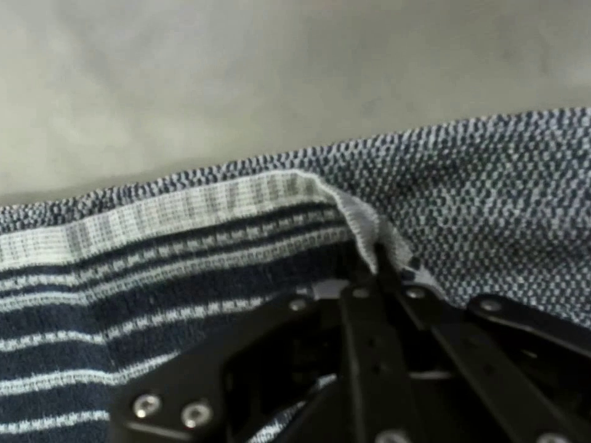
Q1. What's the depth of the spot at (500, 82) in this frame?
A1. roughly 0.169 m

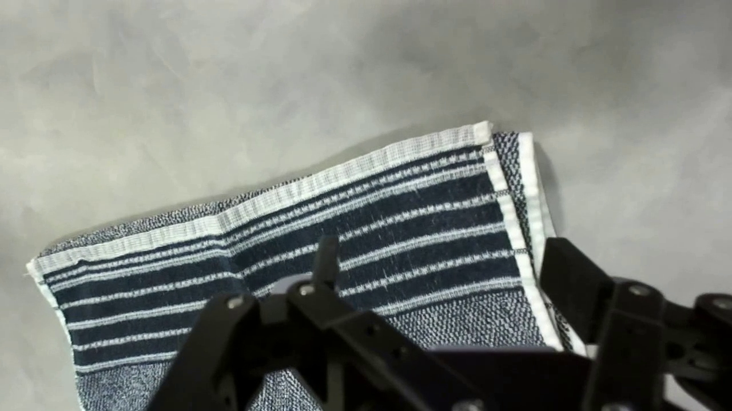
Q2. What's the depth of the spot at (642, 40) in this frame?
A2. roughly 0.243 m

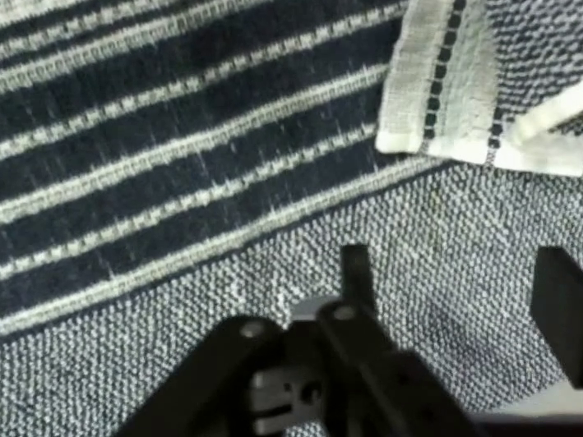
Q3. What's the depth of the spot at (167, 243) in this frame?
A3. roughly 0.228 m

